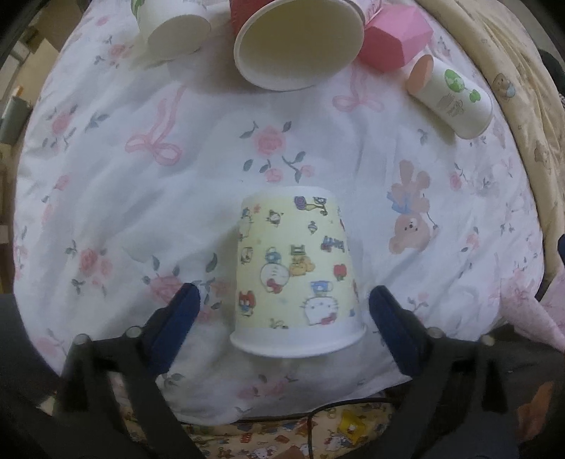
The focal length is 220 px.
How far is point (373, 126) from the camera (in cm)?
15.3
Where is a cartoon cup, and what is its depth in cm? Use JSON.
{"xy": [297, 302], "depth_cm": 8.2}
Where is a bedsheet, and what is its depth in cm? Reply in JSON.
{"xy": [142, 156], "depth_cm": 12.0}
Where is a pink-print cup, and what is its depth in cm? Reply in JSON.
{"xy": [291, 45], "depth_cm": 10.2}
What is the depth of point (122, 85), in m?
0.113
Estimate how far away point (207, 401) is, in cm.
11.3
